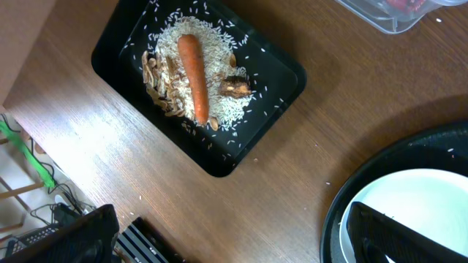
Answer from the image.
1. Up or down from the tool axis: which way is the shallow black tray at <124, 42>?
up
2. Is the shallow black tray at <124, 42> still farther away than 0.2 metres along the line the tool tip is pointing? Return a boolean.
true
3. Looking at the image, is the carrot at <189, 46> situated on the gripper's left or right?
left
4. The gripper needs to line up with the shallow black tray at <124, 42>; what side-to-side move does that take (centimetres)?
left: 17.4 centimetres
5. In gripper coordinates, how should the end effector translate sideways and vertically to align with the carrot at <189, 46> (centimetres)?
left: 6.2 centimetres, up: 3.6 centimetres
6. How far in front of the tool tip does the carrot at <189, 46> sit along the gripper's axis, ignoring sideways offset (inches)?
10.5 inches
